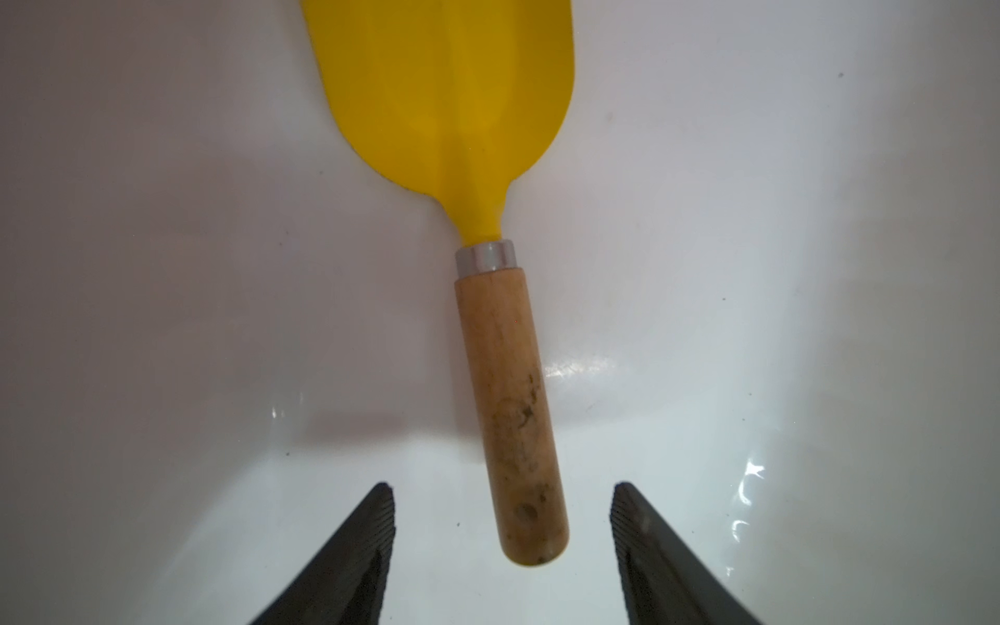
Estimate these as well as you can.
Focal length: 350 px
Prompt: From the gripper's perspective, how far above or below its aim is the yellow-bladed shovel at (508,411), in inches? Answer in JSON. Use signs: + is down.
Response: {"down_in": -0.8}

Prompt: How far does the yellow-bladed shovel at (508,411) lie from the point of view of this shot, in inches? Answer in JSON.
Response: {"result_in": 3.9}

